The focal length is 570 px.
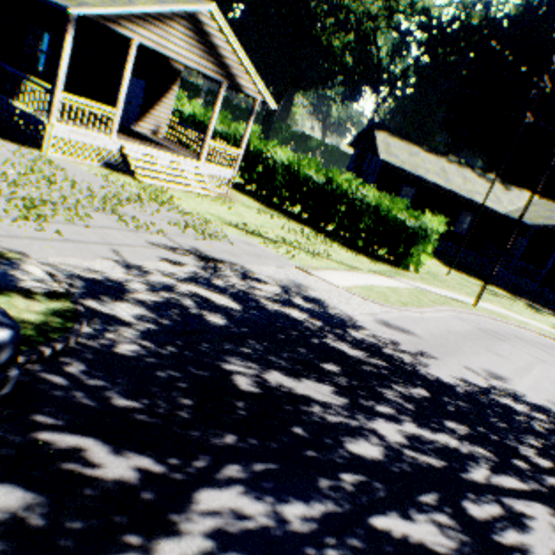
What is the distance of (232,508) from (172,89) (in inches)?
1099

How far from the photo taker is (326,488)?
23.3 ft

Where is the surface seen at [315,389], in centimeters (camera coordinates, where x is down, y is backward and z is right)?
(208, -1017, 70)

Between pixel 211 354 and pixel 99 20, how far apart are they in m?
15.1

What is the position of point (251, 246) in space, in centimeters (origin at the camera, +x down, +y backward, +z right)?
(-90, -2003, -82)

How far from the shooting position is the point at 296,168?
33354mm

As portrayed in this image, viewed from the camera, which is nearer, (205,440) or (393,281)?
(205,440)

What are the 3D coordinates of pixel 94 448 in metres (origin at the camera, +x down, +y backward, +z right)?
(1.96, -6.35, -2.08)

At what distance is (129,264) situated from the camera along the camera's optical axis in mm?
13205

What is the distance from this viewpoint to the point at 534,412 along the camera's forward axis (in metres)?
14.0

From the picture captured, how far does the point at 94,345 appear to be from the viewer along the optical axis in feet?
28.7

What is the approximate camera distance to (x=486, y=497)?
8499 millimetres

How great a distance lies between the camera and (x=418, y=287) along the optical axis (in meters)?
24.9

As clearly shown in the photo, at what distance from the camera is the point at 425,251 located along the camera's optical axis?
28691 millimetres

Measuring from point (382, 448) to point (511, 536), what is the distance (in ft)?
7.81

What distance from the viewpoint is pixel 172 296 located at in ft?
39.5

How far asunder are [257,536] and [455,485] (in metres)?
4.19

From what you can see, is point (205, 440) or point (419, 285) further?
point (419, 285)

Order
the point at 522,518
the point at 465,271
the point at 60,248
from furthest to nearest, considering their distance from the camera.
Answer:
the point at 465,271 → the point at 60,248 → the point at 522,518

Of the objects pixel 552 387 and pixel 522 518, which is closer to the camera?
pixel 522 518

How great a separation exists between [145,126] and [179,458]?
86.1 ft

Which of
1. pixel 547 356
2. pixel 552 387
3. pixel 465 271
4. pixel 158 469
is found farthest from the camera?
pixel 465 271

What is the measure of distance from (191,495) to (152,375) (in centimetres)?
273
